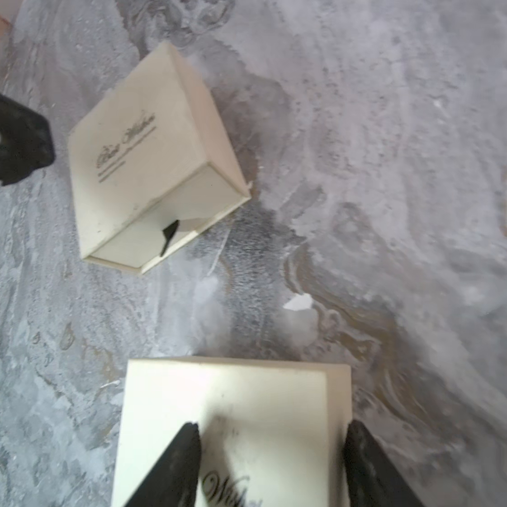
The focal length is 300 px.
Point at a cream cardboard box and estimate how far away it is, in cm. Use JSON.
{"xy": [155, 172], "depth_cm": 13.2}
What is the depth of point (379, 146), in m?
0.130
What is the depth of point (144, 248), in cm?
15.7
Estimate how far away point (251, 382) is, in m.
0.093
